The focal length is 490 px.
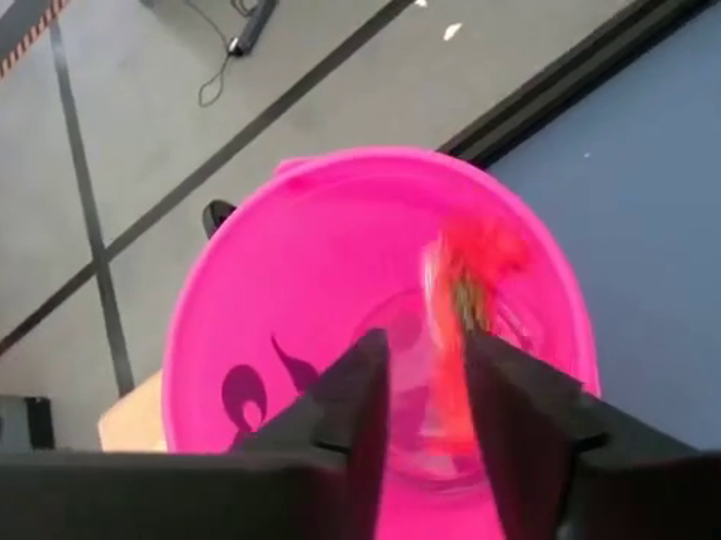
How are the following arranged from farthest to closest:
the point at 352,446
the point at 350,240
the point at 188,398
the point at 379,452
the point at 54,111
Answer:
the point at 54,111
the point at 350,240
the point at 188,398
the point at 379,452
the point at 352,446

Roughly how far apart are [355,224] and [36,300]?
215.5 centimetres

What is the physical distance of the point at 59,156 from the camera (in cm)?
216.0

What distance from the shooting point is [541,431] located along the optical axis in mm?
64

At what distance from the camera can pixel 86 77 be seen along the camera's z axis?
224.1 cm

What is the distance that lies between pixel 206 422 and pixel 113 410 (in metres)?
0.23

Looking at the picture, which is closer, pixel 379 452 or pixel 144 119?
pixel 379 452

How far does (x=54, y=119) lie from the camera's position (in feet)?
7.45

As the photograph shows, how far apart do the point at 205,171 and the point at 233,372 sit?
1.59 meters

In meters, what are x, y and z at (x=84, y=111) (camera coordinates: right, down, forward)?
(-1.202, -0.692, 2.167)

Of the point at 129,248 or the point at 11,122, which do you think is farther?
the point at 11,122

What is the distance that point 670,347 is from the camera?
212mm

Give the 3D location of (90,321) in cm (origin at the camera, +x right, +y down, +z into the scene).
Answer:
(-95.1, 18.4, 174.7)

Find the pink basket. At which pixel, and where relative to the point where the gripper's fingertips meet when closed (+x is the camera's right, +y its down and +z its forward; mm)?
(229, 302), offset (-69, -7, 94)

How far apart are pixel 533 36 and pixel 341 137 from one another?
1.897 feet

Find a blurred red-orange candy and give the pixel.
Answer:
[473, 273]

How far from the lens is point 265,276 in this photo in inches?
8.25

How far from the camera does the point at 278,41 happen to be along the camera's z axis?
1.69 metres

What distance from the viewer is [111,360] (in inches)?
64.39
